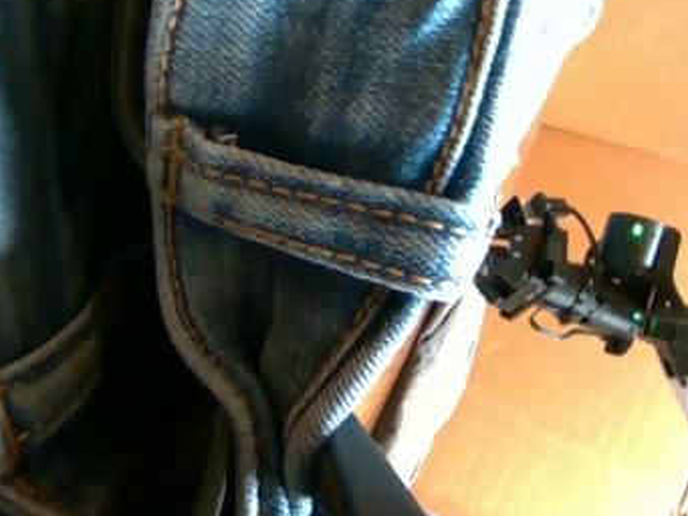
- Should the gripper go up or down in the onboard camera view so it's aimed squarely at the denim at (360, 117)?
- up
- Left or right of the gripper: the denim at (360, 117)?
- right
